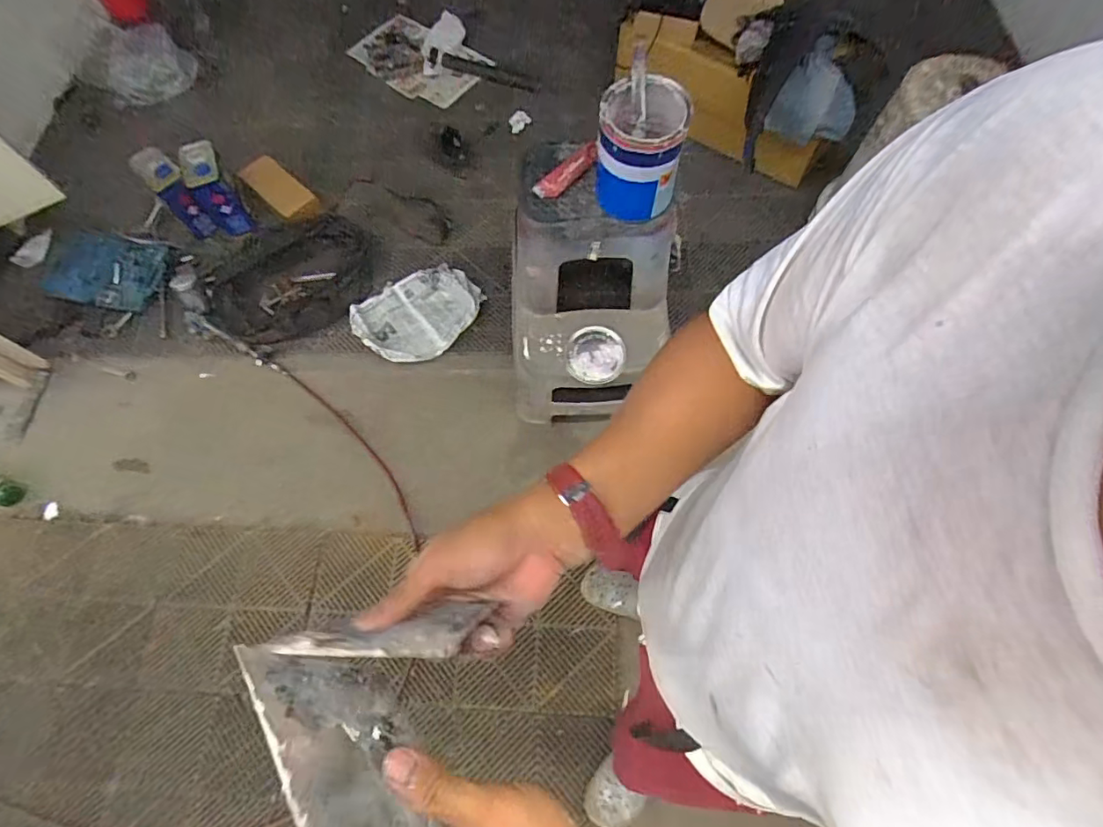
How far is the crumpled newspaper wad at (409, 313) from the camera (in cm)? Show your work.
Endpoints: (367, 348), (477, 286)
Actual size ~ 40.3 cm
Size in the image = sqrt((477 - 367)**2 + (348 - 286)**2) = 126 px
Focal length ~ 550 px
Depth = focal length * actual size / size in the image = 550 * 40.3 / 126 = 175.9 cm
